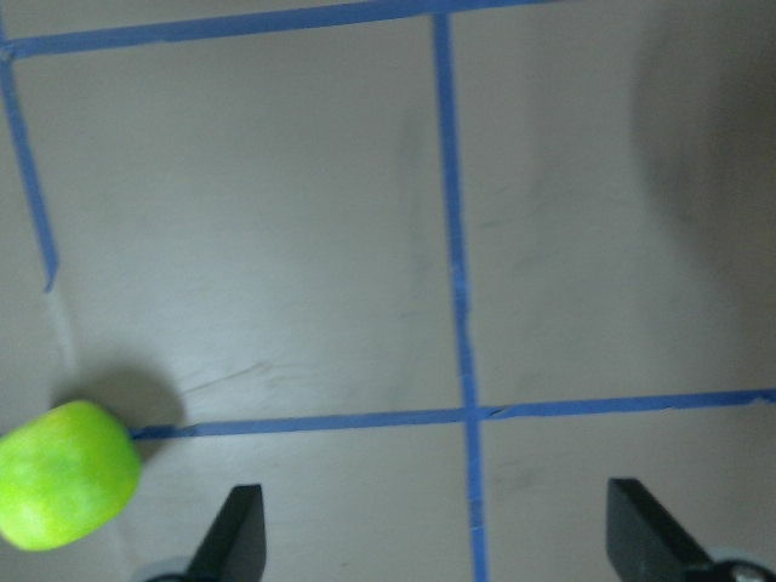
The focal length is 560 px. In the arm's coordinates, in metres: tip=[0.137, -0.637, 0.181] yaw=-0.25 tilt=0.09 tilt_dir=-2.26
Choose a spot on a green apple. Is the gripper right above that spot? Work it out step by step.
Green apple: at (68, 463)
Spot straight below the gripper: (422, 328)
Error right in the image ~ -0.193 m
Error up in the image ~ -0.058 m
Image right, in the arm's axes = (cos(yaw), sin(yaw)) = (cos(-0.25), sin(-0.25)) = (0.969, -0.247)
Image up, in the arm's axes = (-sin(yaw), cos(yaw)) = (0.247, 0.969)
Move = error right * image right + error up * image up = -0.193 * (0.969, -0.247) + (-0.058) * (0.247, 0.969) = (-0.201, -0.009) m
Target = tip + move = (0.137, -0.637) + (-0.201, -0.009) = (-0.064, -0.646) m
Length of the move = sqrt((-0.201)**2 + (-0.009)**2) = 0.201 m
Lined up (within 0.02 m)? 0.201 >= 0.02, so no
